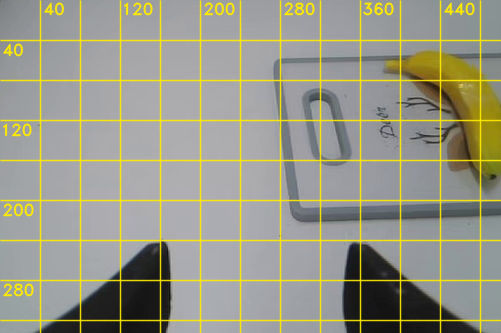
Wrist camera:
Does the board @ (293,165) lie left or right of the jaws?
right
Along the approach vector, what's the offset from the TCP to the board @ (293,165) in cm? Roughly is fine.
30 cm
